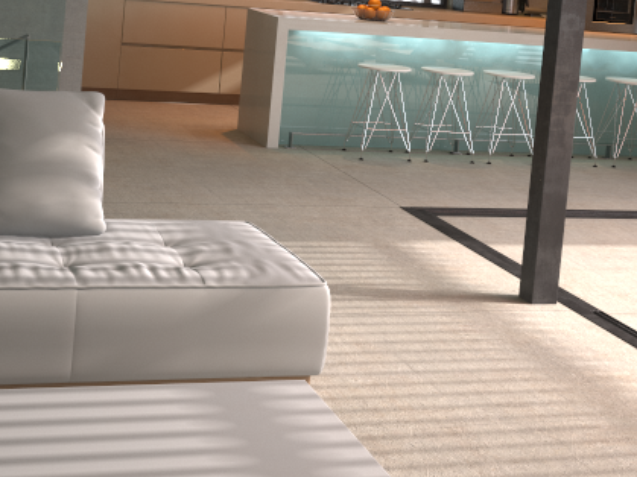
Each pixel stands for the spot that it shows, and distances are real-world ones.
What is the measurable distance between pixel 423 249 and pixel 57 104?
98.5 inches

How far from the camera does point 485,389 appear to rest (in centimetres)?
468

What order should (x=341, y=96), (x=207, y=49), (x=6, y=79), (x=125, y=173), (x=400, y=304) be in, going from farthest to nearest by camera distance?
(x=207, y=49), (x=341, y=96), (x=125, y=173), (x=400, y=304), (x=6, y=79)

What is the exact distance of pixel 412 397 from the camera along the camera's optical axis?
14.9ft

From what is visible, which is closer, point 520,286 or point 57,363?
point 57,363

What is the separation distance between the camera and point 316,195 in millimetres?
7750

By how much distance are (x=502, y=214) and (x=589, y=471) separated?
3733mm

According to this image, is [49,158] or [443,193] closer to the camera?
[49,158]

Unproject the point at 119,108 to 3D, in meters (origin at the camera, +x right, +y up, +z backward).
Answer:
(-1.54, 1.01, -10.46)

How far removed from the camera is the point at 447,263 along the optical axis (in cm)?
640

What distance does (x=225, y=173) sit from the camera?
26.7 feet

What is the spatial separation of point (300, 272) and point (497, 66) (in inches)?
227

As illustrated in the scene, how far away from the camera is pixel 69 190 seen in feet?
15.1

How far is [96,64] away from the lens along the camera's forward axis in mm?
10758

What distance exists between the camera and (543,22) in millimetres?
11887

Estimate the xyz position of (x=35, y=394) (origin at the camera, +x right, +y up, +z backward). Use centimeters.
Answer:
(-72, -39, -358)

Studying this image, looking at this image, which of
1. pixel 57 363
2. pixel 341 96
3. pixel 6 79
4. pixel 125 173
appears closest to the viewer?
pixel 57 363

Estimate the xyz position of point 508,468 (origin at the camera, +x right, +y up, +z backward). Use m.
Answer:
(0.55, -0.65, -4.02)

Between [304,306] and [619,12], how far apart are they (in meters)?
8.64

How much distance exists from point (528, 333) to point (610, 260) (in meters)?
1.62

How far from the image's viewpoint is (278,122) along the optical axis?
920cm

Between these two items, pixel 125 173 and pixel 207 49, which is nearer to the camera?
pixel 125 173

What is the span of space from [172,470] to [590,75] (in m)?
7.48
